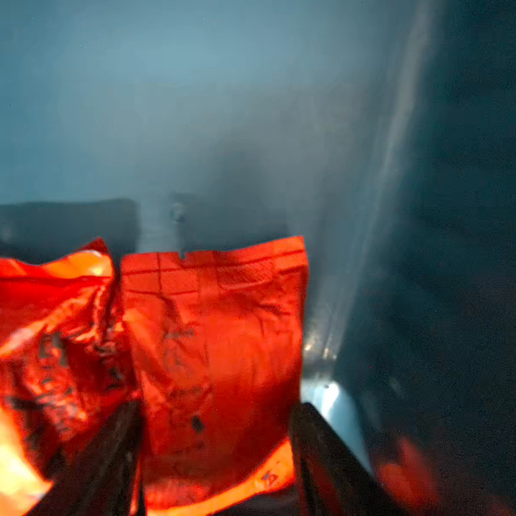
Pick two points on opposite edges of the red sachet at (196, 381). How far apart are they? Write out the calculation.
Physical span ≈ 4.8 cm
Opposite edges: (140, 388), (300, 370)
Span in pixels = √((300 - 140)² + (388 - 370)²) = 161 px
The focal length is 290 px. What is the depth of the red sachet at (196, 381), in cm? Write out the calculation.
Distance = focal length · physical span / span in pixels = 290 · 4.8 / 161 = 8.6 cm
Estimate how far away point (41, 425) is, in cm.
8.4
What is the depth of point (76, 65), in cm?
9.3
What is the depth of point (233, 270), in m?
0.089
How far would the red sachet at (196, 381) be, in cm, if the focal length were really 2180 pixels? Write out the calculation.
Distance = focal length · physical span / span in pixels = 2180 · 4.8 / 161 = 65.0 cm
